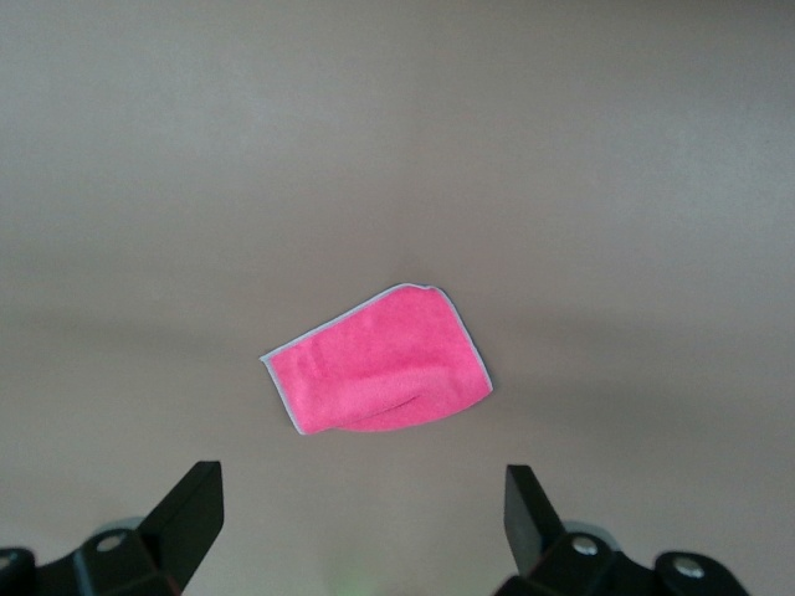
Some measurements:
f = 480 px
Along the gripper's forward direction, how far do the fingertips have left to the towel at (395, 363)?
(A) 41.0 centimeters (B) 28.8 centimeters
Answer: (A)
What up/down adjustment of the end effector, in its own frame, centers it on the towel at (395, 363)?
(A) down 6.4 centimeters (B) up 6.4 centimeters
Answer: (A)
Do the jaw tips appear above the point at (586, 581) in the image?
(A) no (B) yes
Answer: (B)
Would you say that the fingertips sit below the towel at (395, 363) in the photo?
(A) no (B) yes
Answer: (B)
